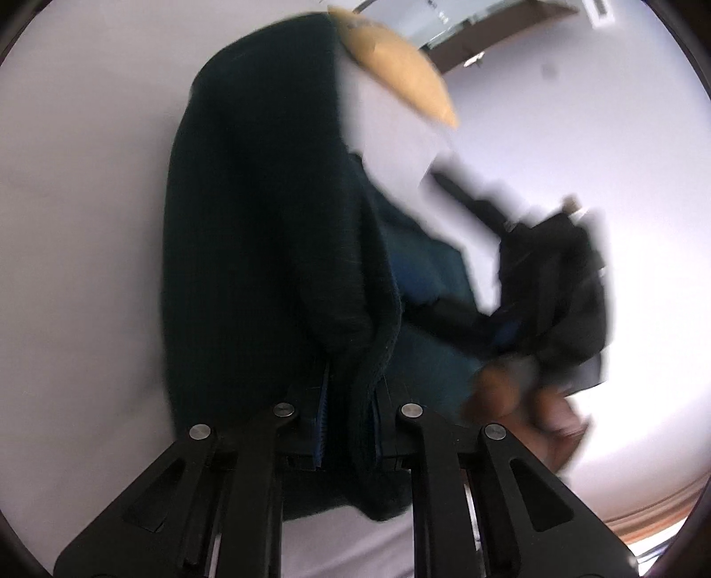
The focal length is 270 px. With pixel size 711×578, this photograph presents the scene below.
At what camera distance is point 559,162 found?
1251 millimetres

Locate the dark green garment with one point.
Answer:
(267, 231)

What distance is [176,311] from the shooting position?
108 millimetres

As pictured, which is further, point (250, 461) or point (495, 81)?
point (495, 81)

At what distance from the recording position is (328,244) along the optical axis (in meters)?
0.109

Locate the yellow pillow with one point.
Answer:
(400, 85)

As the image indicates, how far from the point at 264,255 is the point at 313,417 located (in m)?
0.076

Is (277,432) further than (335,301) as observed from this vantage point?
No

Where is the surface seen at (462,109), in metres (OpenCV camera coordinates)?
(0.943, -1.534, 1.735)

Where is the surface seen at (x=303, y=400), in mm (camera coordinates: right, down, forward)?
(-13, 31, 81)

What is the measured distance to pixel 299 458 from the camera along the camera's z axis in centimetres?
6.5

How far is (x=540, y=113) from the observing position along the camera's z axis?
128.8cm

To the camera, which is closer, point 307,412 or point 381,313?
point 307,412

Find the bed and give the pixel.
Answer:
(80,222)

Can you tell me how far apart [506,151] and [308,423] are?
2103mm

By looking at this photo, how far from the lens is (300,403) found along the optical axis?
0.080 meters

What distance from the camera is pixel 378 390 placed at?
8.8 centimetres

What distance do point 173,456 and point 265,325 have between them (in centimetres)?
7.0

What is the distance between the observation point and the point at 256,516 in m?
0.040

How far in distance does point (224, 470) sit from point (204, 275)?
0.274 ft
